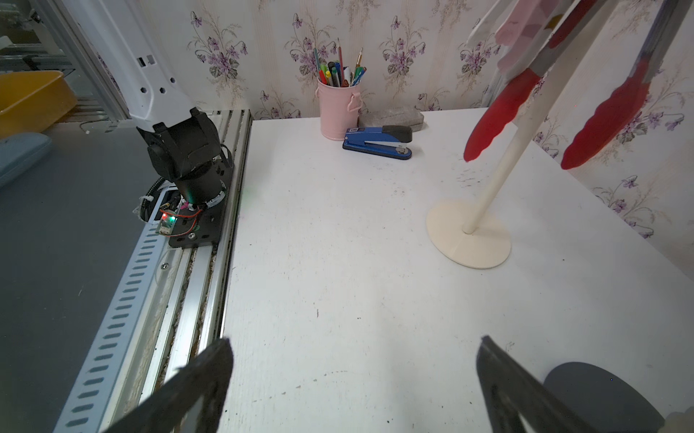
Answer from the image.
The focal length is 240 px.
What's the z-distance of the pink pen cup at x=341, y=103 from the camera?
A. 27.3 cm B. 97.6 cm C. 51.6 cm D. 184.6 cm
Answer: C
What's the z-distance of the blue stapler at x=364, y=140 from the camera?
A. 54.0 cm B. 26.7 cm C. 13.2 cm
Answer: A
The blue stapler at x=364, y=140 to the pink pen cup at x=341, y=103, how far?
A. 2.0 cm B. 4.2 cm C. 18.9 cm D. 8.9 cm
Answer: D
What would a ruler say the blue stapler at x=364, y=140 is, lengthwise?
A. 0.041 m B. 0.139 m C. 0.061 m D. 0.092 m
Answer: B
